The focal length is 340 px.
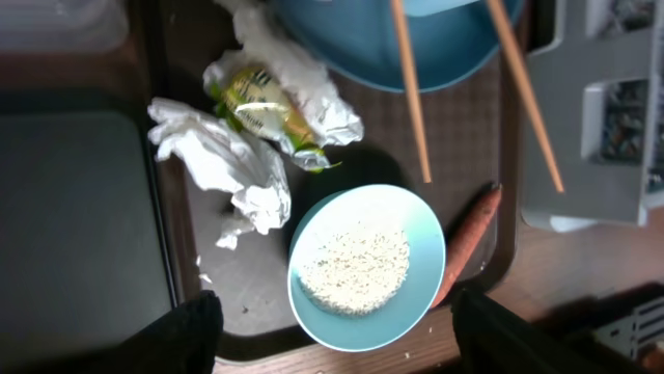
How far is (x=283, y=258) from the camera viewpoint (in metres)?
0.257

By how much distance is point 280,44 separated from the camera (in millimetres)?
193

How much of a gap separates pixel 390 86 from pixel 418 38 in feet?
0.246

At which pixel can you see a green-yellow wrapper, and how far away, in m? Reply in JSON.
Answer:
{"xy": [264, 104], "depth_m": 0.192}

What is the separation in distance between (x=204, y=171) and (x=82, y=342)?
13.9cm

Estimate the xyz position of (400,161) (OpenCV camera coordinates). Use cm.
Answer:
(5.5, -2.2, 28.0)

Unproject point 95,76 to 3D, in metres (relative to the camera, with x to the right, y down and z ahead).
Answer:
(-0.141, -0.066, 0.198)

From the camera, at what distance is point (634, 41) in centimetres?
23.1

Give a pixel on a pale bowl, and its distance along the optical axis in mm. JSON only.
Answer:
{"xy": [365, 264], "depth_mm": 268}

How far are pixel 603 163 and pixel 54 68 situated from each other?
37.8 cm

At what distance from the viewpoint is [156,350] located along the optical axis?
0.063 meters

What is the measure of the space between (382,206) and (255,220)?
0.311ft

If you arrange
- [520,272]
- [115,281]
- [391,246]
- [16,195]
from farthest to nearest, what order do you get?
[520,272] → [391,246] → [115,281] → [16,195]

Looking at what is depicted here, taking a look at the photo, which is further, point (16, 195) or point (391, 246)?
point (391, 246)

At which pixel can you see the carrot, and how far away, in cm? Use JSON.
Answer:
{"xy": [472, 244], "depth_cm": 29.3}

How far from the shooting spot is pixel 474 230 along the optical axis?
29.5cm

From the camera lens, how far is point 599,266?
0.398 meters

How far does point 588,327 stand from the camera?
1.244ft

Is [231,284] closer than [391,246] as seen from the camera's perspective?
Yes

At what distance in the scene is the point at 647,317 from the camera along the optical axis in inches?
15.86
